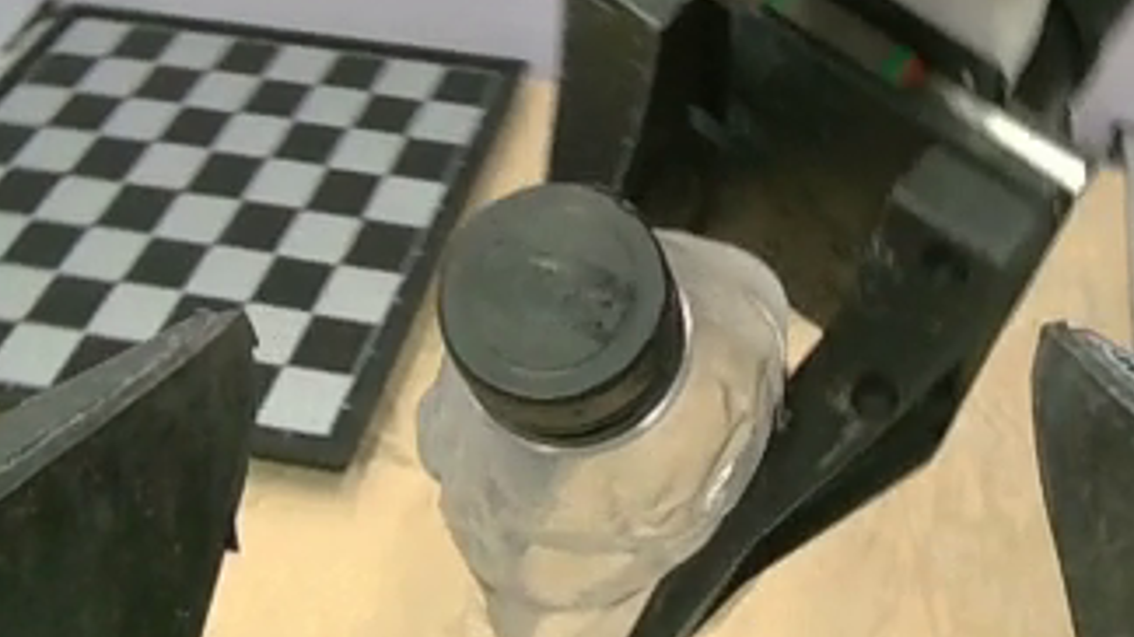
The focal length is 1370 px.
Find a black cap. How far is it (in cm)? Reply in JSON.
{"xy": [558, 299], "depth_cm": 16.9}
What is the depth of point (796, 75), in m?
0.22
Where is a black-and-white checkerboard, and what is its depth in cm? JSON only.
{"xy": [159, 169], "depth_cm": 77.7}
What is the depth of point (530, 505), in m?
0.18
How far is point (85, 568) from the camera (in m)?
0.11
